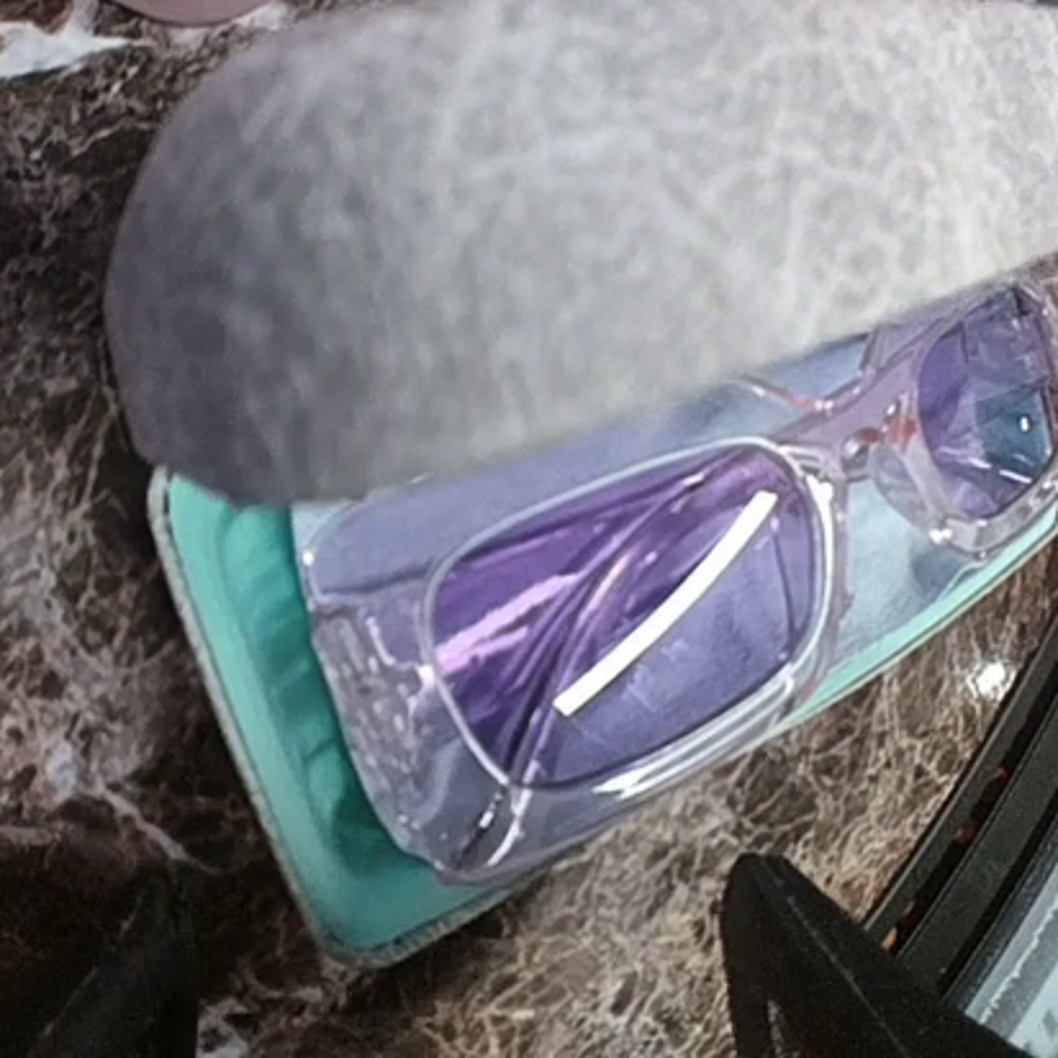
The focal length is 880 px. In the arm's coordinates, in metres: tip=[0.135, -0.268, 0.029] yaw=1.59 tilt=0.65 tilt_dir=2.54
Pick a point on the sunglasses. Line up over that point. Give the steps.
Sunglasses: at (645, 622)
Going straight down, the gripper lands at: (439, 890)
Error right in the picture ~ 0.019 m
Error up in the picture ~ 0.035 m
Picture right, in the arm's axes = (cos(yaw), sin(yaw)) = (cos(1.59), sin(1.59)) = (-0.019, 1.000)
Picture up, in the arm's axes = (-sin(yaw), cos(yaw)) = (-1.000, -0.019)
Move = error right * picture right + error up * picture up = 0.019 * (-0.019, 1.000) + 0.035 * (-1.000, -0.019) = (-0.035, 0.018) m
Target = tip + move = (0.135, -0.268) + (-0.035, 0.018) = (0.100, -0.250) m
Distance to move = sqrt((-0.035)**2 + 0.018**2) = 0.039 m
Lined up before the move (within 0.02 m)? 0.039 >= 0.02, so no
